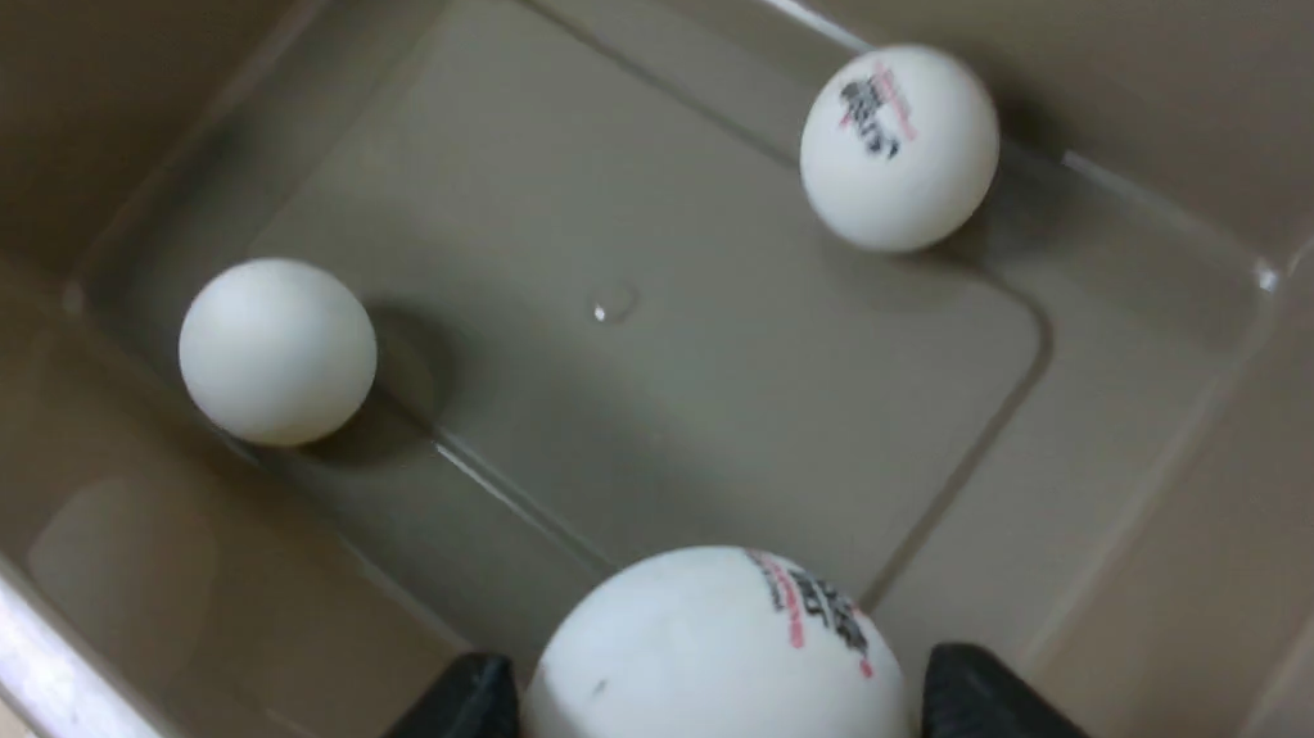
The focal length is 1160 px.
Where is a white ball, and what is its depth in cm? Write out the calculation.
Pixel: (902, 139)
Endpoints: (899, 46), (899, 250)
Size in the image = 250 - 46 = 204 px
Actual size ≈ 4.0 cm
Depth = focal length * actual size / size in the image = 1160 * 4.0 / 204 = 22.7 cm
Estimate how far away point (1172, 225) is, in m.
0.249
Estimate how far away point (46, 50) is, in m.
0.265
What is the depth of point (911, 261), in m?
0.257
